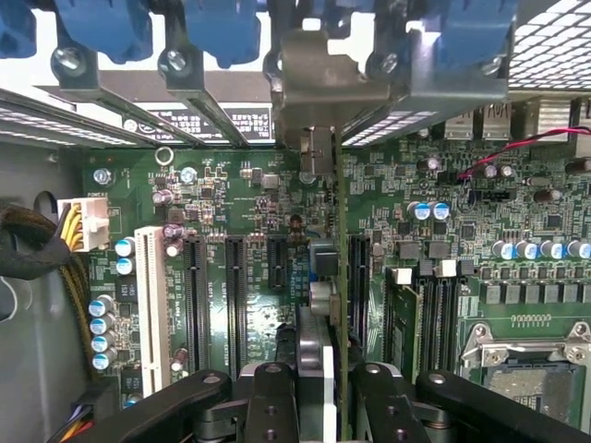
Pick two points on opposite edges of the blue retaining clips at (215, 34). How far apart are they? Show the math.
Actual span ≈ 1.2 cm
Edge pixels: (187, 34), (259, 34)
Apparent span = 259 - 187 = 72 px
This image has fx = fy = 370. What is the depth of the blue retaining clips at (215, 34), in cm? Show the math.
Depth = focal length * actual span / apparent span = 370 * 1.2 / 72 = 6.2 cm
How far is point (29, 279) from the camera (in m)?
0.13
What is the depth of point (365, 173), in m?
0.18
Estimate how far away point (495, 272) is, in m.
0.19
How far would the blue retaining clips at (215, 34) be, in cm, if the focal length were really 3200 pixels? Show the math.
Depth = focal length * actual span / apparent span = 3200 * 1.2 / 72 = 53.3 cm
